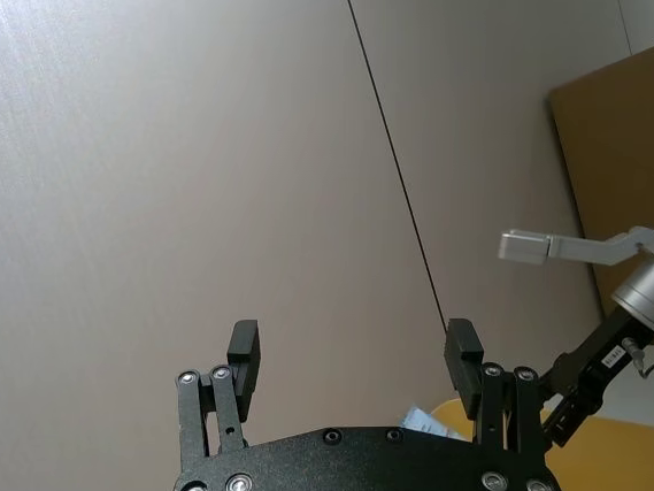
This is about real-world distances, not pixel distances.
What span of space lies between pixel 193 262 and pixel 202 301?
1.53 inches

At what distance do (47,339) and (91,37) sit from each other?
0.267 m

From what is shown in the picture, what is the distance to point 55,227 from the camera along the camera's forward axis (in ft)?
1.235

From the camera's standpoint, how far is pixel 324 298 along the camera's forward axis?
1.716 feet

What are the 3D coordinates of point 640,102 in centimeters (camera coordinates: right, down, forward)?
(49.9, -22.7, 70.1)

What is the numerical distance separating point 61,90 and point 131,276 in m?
0.170

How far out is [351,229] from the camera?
0.556 m

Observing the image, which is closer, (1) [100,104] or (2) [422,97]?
(1) [100,104]

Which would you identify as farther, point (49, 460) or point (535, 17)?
point (535, 17)

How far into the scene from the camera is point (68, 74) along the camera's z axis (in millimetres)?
397

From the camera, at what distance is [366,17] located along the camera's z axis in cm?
60.4

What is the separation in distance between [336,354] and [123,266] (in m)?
0.249

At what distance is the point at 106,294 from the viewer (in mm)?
392

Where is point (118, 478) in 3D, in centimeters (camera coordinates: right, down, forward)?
(-17.4, 19.6, 37.8)

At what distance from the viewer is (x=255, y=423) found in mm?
453

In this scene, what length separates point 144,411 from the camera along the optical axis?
0.397m

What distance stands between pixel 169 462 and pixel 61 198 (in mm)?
248

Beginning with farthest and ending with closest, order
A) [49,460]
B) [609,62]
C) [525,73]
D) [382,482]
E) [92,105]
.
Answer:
[609,62] → [525,73] → [92,105] → [49,460] → [382,482]

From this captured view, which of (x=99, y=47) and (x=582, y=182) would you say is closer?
(x=99, y=47)

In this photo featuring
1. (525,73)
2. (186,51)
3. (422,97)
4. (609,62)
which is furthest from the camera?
(609,62)

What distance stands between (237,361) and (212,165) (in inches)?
13.10

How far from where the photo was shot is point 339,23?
0.578 metres

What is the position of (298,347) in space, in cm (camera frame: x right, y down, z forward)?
(-3.1, 11.2, 49.4)
